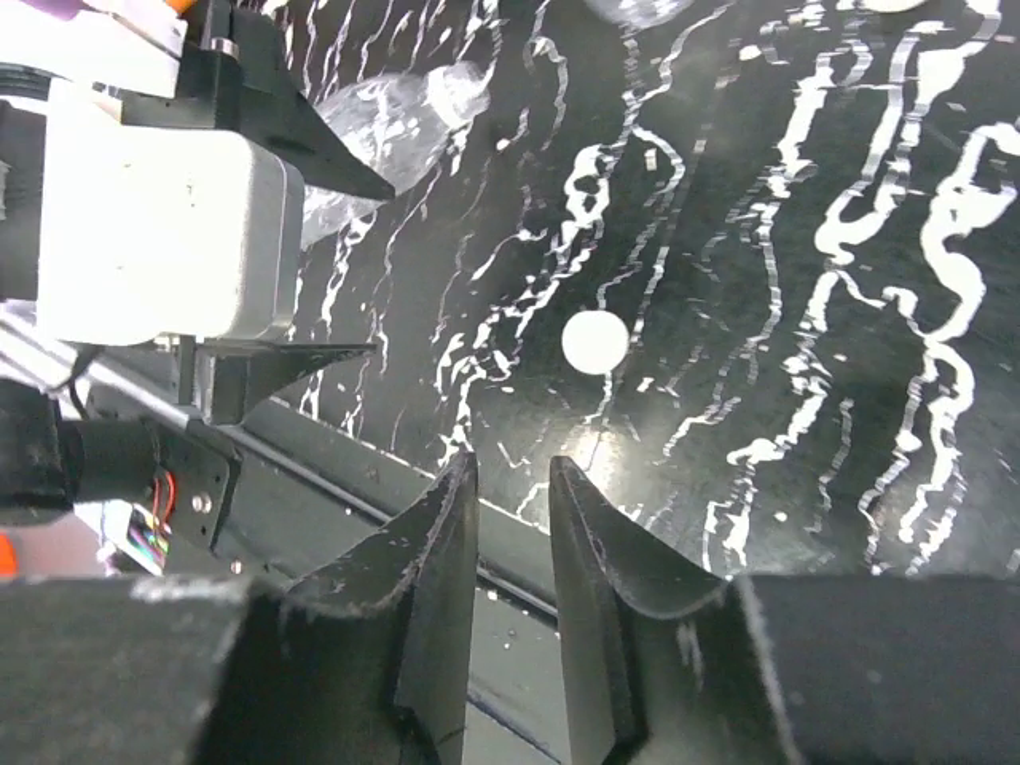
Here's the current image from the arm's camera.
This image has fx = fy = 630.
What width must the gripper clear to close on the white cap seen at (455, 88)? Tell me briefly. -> Around 3.6 cm, I'd say.
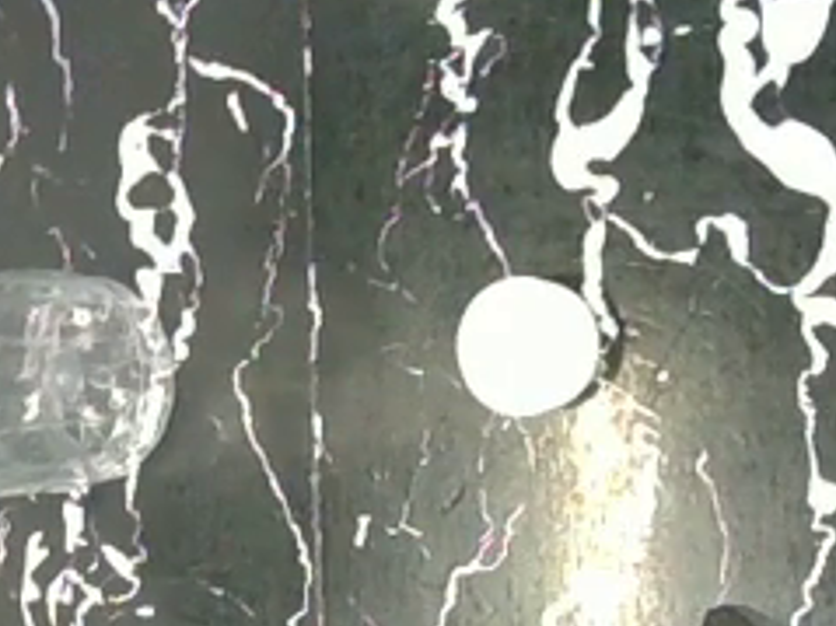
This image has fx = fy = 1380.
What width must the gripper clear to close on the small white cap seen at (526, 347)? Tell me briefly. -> Around 3.4 cm, I'd say.
